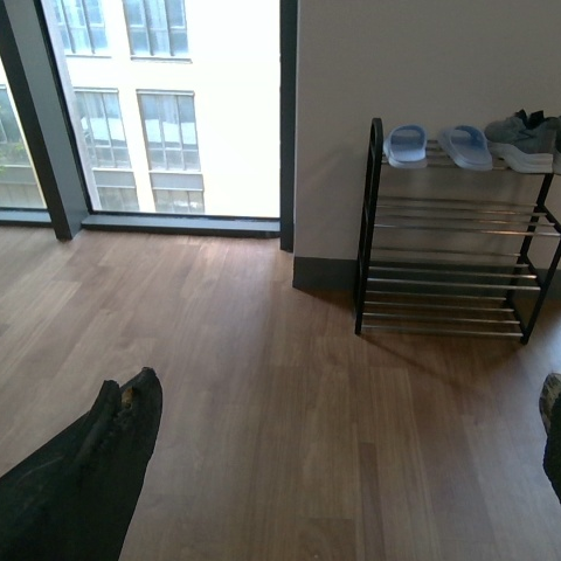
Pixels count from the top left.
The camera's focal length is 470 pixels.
Ignore everything else; how wide is the sneaker near (521, 139)? Report lengths in cm. Answer in a sentence. Answer: The width of the sneaker near (521, 139) is 16.1 centimetres.
What's the camera's distance to the sneaker near (521, 139)? Report lengths in cm. Answer in a sentence. Answer: The sneaker near (521, 139) appears at a camera distance of 101.2 centimetres.
Depth reading at the pale blue slipper near (464, 143)? Report lengths in cm. Answer in a sentence. Answer: The distance between the lens and the pale blue slipper near (464, 143) is 107.9 centimetres.
